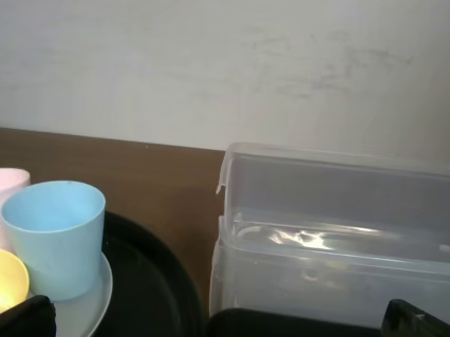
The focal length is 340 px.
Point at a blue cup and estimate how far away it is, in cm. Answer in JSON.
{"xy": [54, 211], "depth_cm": 29.7}
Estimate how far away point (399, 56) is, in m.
0.520
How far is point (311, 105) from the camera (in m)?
0.574
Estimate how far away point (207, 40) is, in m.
0.543
